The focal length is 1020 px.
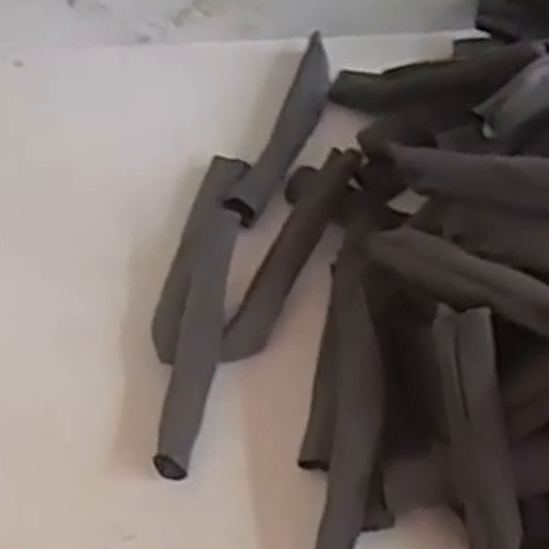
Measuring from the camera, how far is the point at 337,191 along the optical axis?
77.1 cm

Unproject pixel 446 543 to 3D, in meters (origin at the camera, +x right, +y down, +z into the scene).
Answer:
(0.110, 0.173, 0.646)

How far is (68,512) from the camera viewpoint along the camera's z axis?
2.246 feet

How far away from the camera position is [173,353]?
0.71 metres

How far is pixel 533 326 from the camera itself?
1.928ft

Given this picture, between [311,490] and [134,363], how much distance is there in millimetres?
167

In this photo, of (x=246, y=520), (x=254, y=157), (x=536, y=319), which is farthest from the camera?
(x=254, y=157)

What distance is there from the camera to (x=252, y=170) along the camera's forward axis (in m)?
0.80

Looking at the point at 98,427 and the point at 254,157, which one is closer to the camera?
the point at 98,427

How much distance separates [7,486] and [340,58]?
43.9 cm

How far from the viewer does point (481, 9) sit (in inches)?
33.44

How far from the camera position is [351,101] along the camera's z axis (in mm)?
842

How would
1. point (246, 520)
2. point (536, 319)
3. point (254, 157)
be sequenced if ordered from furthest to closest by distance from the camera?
point (254, 157) > point (246, 520) > point (536, 319)

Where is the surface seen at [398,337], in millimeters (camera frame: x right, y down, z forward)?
(84, 42, 687)

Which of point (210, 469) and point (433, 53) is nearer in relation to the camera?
point (210, 469)

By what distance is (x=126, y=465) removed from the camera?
2.291 feet

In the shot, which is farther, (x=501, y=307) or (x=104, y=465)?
(x=104, y=465)

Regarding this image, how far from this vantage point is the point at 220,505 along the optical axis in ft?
2.22

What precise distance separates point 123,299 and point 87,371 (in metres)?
0.07

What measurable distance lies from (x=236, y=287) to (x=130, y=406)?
0.373ft

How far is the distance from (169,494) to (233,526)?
0.05 meters

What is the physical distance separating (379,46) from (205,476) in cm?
39.9

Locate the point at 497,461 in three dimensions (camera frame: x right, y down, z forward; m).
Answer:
(0.131, 0.110, 0.596)
